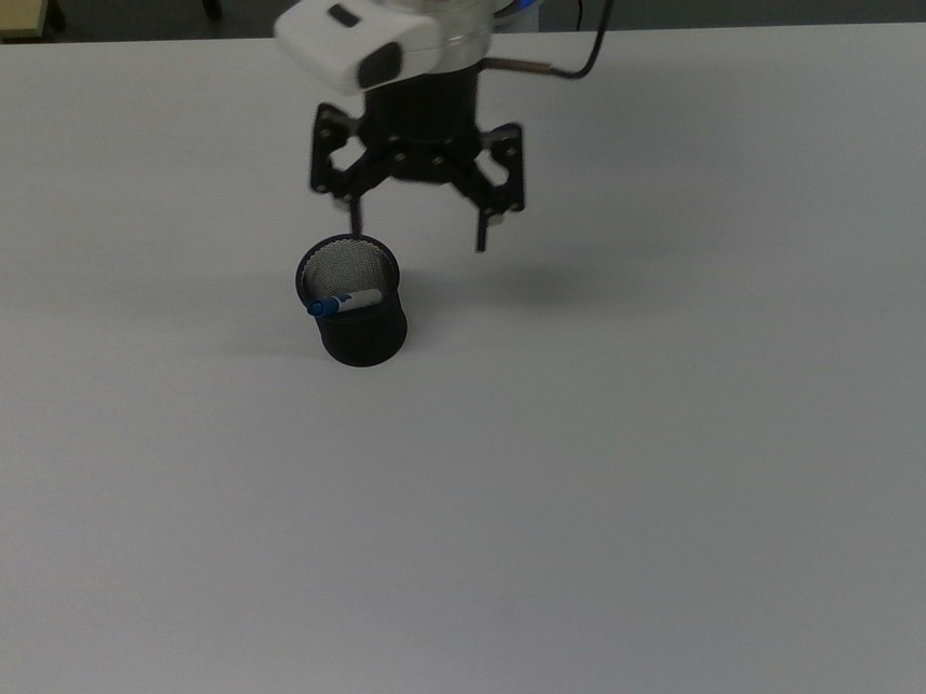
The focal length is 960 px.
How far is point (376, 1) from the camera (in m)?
0.542
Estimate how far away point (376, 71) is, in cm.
54.6
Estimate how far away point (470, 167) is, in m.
0.687
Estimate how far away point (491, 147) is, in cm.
66.0
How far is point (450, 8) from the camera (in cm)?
54.5
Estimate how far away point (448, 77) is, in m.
0.591
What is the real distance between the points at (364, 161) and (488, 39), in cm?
13.8
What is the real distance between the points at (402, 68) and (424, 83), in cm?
2.9
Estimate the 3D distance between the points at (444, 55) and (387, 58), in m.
0.038
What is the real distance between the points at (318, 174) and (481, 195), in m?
0.113
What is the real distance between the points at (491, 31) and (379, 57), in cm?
8.1
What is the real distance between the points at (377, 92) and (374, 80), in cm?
5.4
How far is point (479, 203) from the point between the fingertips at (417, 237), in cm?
6.7
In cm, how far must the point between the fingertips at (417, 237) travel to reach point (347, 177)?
7.1
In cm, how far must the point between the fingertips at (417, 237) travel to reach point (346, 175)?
7.2
